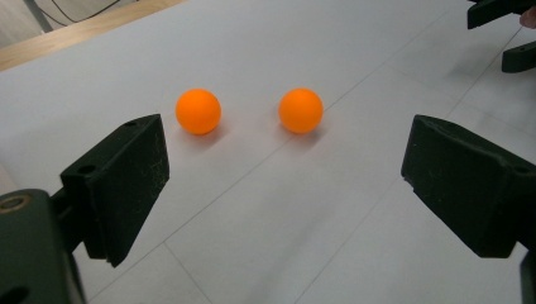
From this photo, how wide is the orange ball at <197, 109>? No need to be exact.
4 cm.
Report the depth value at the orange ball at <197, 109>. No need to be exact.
23 cm.
